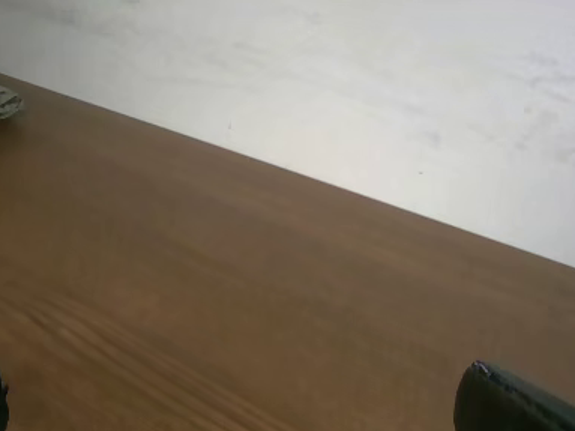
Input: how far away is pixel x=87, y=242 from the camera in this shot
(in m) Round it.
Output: 0.43 metres
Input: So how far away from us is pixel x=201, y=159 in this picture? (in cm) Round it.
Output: 65 centimetres
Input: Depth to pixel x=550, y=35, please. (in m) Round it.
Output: 0.51 metres
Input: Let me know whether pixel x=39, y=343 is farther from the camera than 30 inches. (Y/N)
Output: N
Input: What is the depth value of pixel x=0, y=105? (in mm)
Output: 619 millimetres
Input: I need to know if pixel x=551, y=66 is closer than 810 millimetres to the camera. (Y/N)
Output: Y
